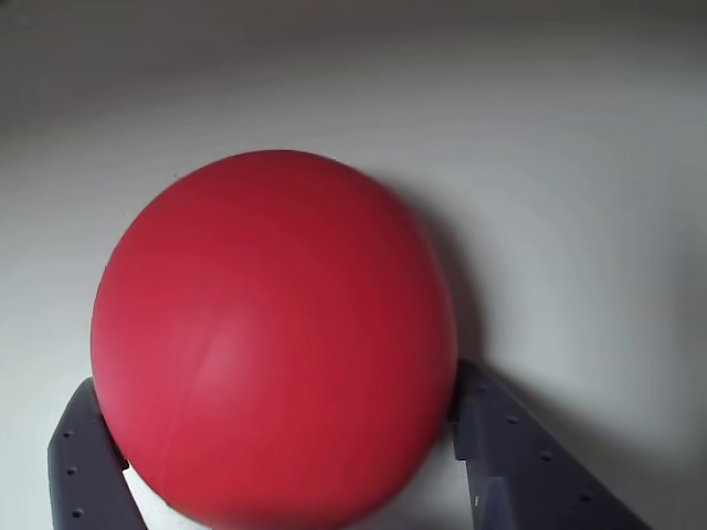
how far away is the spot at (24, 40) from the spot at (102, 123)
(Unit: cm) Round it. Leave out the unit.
7
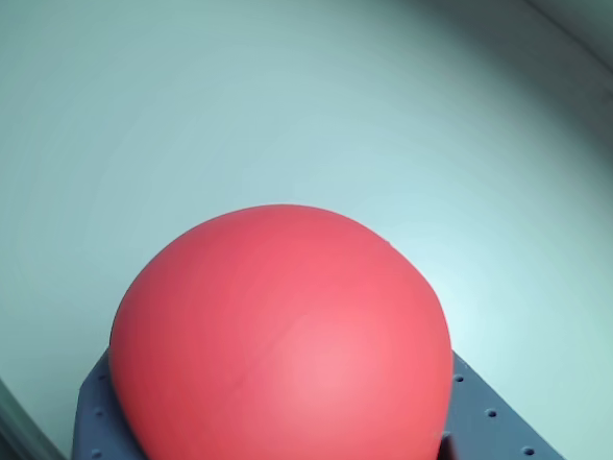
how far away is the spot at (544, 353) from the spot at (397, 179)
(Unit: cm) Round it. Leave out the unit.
13
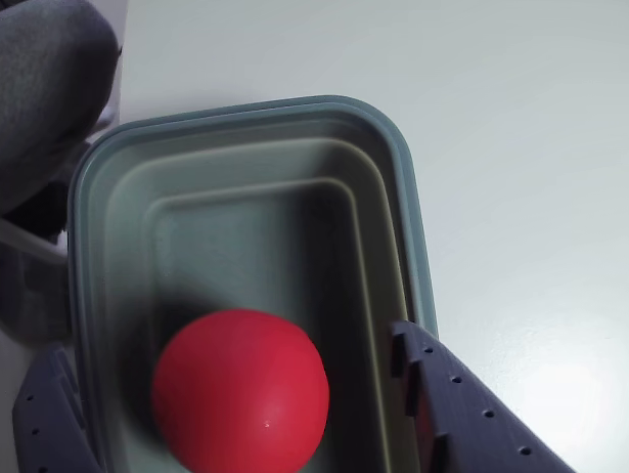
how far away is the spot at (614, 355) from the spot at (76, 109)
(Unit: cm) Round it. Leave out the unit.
52
